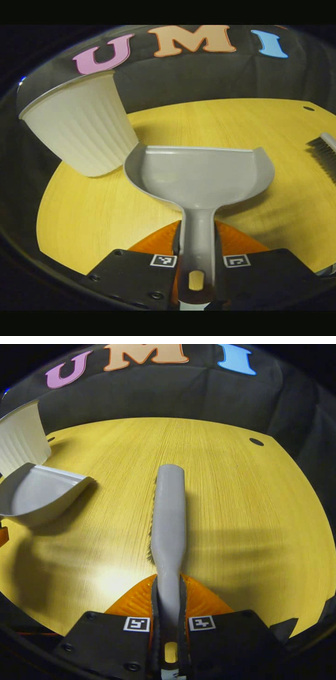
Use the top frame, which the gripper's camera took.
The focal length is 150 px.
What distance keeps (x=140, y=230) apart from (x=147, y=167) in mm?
102

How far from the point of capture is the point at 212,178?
18.7 cm

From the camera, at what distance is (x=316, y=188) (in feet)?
0.42

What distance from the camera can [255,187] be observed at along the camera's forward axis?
0.16 m

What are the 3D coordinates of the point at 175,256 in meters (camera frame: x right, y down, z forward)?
(0.001, 0.064, 0.080)

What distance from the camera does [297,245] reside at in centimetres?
9.3

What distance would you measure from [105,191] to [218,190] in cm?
18.2

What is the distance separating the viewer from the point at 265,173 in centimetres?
15.4

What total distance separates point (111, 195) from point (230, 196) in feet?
0.59

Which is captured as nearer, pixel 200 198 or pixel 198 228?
pixel 198 228

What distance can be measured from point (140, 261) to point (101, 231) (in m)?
0.15

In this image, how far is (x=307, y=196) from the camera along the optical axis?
0.423ft

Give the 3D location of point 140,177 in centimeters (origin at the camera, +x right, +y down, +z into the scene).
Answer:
(-3.9, 1.4, 20.4)

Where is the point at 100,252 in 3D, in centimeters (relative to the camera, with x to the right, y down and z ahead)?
(-10.0, 12.6, 15.6)

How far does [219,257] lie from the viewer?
6.9 cm

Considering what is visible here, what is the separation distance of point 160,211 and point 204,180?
0.240ft

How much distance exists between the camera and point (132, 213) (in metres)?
0.19

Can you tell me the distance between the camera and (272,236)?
0.378 feet

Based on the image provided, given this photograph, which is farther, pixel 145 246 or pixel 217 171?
pixel 217 171

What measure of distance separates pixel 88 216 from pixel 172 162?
6.70 inches

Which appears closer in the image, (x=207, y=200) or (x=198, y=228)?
(x=198, y=228)
